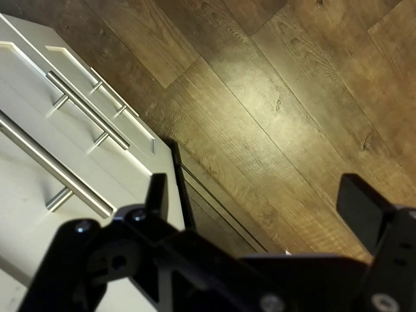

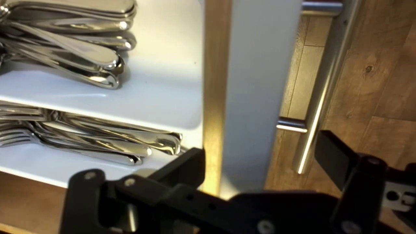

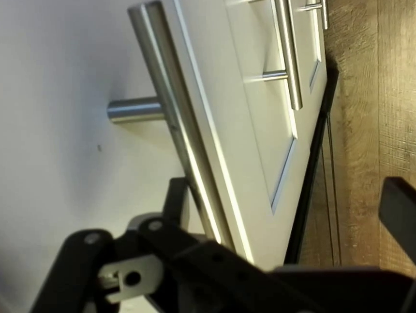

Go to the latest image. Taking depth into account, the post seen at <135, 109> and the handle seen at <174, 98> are 2 cm apart.
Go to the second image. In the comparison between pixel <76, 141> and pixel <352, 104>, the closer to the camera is pixel <76, 141>.
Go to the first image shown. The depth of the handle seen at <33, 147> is 24 cm.
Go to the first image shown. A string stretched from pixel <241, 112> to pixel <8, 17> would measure 70 cm.
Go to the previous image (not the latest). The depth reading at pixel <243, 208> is 8 cm.
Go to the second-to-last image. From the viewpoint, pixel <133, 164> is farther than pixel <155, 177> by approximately 14 cm.
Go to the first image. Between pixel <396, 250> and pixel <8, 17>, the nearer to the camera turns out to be pixel <396, 250>.
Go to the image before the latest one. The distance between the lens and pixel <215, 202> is 8 cm.
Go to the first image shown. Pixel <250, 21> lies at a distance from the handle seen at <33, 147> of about 90 cm.
